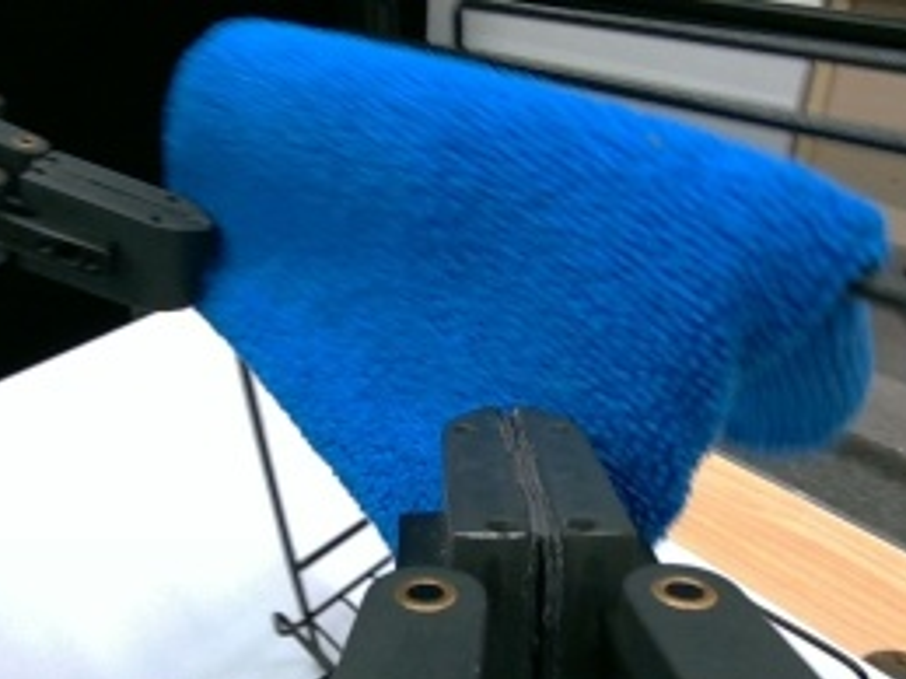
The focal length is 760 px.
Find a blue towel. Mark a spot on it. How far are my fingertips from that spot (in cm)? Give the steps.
Where the fingertips would meet: at (499, 463), depth ≈ 11.2 cm
Blue towel: at (508, 246), depth ≈ 14.2 cm
Forward = object depth − fingertip depth = 14.2 − 11.2 = 3.0 cm
Right of the fingertips ≈ 0.4 cm
Down from the fingertips ≈ -3.9 cm
Total distance = √(forward² + right² + down²) = √(3.0² + 0.4² + (-3.9)²) = 4.9 cm
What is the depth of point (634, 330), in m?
0.13
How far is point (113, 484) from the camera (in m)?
0.46
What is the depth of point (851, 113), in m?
1.20
